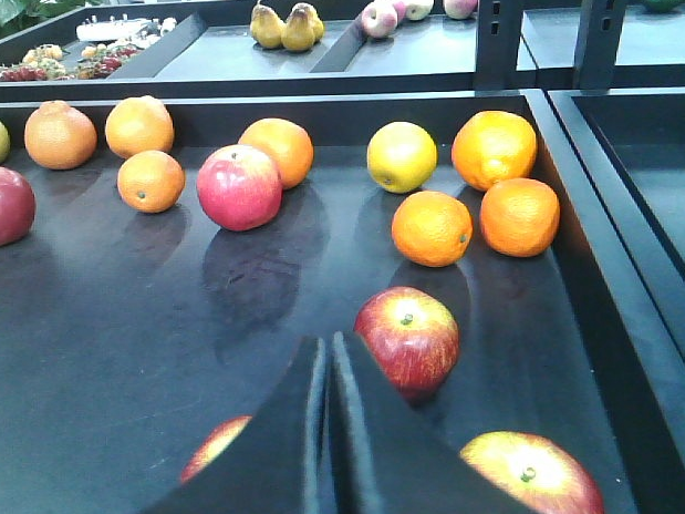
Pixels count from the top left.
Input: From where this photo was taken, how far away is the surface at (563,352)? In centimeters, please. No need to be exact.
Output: 44 centimeters from the camera.
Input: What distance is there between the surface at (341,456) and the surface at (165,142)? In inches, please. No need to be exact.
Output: Best guess: 29 inches.
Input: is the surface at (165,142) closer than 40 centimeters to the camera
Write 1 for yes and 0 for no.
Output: 0
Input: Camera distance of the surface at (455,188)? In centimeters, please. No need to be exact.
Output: Looks like 67 centimeters.
